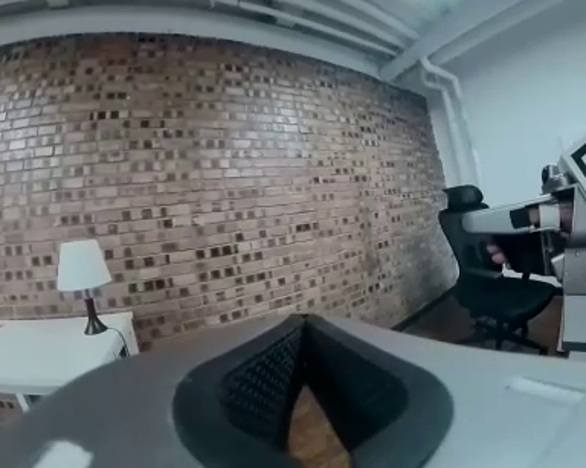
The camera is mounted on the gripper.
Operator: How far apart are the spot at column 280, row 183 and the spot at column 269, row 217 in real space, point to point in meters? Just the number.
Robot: 0.22
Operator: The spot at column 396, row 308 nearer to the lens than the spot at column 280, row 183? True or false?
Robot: false
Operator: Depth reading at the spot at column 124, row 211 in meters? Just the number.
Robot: 0.99
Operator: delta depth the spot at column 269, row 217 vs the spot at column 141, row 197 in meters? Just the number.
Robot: 0.32
